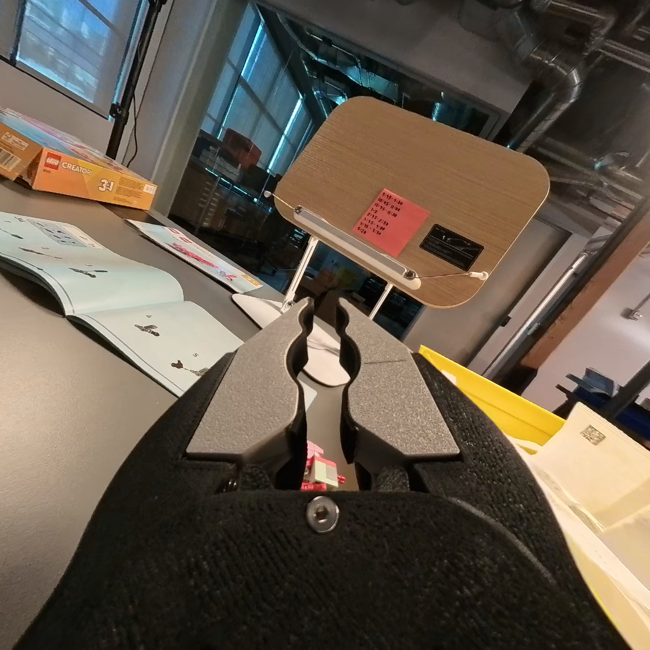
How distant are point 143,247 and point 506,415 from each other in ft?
1.825

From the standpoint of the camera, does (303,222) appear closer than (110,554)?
No

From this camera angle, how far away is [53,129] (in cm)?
50.4

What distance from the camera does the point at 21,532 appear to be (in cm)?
10.4

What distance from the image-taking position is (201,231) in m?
3.690

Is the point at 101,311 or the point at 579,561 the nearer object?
the point at 579,561

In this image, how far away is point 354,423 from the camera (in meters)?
0.071

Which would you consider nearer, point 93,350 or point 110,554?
point 110,554

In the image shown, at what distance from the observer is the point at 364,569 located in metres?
0.043

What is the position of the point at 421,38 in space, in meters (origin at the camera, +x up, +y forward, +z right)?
(2.401, 2.285, 0.807)

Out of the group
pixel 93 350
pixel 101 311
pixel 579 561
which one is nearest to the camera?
pixel 579 561

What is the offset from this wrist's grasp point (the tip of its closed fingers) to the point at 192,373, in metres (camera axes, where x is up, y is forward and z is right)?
(-0.054, 0.075, -0.111)

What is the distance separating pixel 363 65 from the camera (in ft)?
9.974

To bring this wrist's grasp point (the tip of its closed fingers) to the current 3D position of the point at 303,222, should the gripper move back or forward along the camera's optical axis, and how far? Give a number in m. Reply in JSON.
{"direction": "forward", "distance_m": 0.252}

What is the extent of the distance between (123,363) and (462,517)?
230 millimetres

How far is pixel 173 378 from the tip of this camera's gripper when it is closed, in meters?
0.142

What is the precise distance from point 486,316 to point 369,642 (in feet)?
14.090

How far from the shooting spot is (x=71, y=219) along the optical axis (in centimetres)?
36.6

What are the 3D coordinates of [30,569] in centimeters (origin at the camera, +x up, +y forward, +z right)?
(-8.7, 9.7, -10.5)

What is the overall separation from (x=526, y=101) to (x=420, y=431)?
3.555 meters

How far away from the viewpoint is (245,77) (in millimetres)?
3784

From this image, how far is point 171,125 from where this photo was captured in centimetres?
283.5

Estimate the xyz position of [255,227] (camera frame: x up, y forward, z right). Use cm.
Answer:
(161.8, 451.7, -115.2)

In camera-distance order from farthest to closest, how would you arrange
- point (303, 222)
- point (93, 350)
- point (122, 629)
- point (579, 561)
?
point (303, 222) → point (93, 350) → point (579, 561) → point (122, 629)

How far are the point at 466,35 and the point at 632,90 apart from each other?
1.439m

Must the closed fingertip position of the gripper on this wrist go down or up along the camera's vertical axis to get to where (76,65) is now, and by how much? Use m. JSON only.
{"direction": "up", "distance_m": 2.221}

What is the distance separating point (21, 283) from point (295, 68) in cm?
555.4
